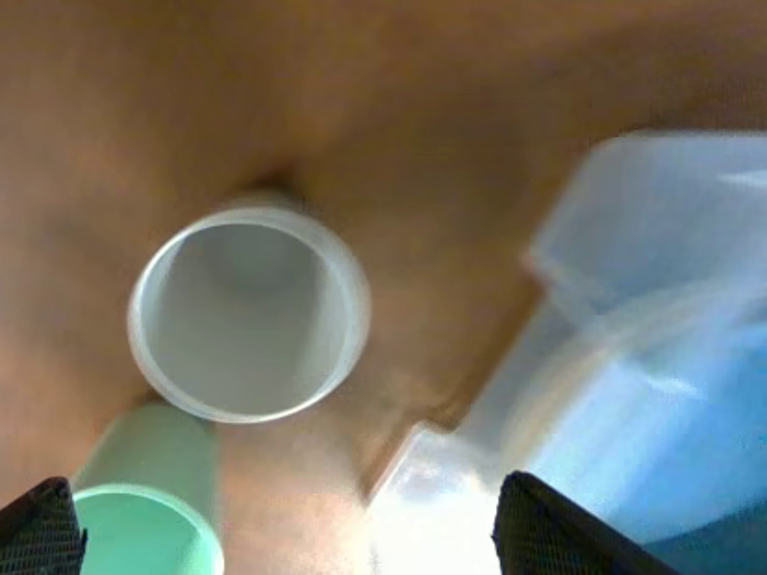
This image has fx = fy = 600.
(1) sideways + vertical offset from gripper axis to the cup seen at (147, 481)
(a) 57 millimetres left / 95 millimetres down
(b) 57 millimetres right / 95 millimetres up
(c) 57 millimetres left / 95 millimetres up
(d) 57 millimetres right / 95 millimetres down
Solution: a
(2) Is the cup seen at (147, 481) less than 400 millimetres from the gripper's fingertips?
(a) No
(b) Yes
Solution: b
